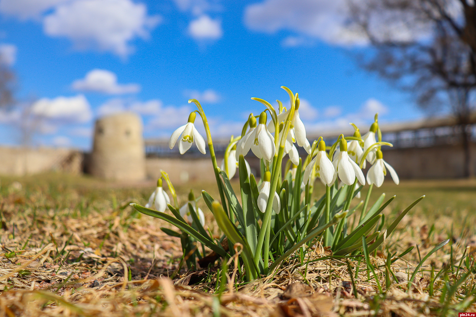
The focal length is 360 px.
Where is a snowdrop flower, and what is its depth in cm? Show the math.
Pixel: (294, 126)
Edges: (285, 111), (309, 152)
Span in the image = sqrt((309 - 285)^2 + (152 - 111)^2) = 48 px
Actual span: about 3.3 cm
Distance = focal length * actual span / span in the image = 360 * 3.3 / 48 = 24.8 cm
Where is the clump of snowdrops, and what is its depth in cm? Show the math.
Pixel: (279, 193)
Edges: (134, 204), (421, 197)
Span in the image = sqrt((421 - 134)^2 + (204 - 197)^2) = 287 px
Actual span: about 22.5 cm
Distance = focal length * actual span / span in the image = 360 * 22.5 / 287 = 28.2 cm
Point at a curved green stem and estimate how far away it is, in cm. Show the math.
Pixel: (272, 190)
Edges: (264, 273), (290, 90)
Span in the image = sqrt((290 - 264)^2 + (273 - 90)^2) = 185 px
Actual span: about 13.0 cm
Distance = focal length * actual span / span in the image = 360 * 13.0 / 185 = 25.3 cm
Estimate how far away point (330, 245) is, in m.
0.317
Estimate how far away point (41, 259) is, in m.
0.321
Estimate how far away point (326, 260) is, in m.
0.289
